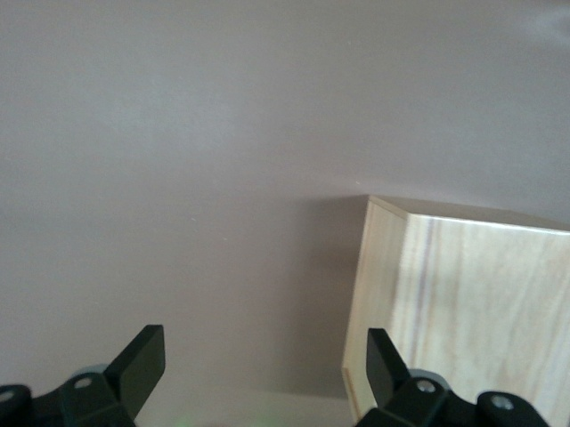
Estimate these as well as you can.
Q: L/R offset to the block from the tips? Use centimeters. Just the number. Positive means left.
A: -22.8
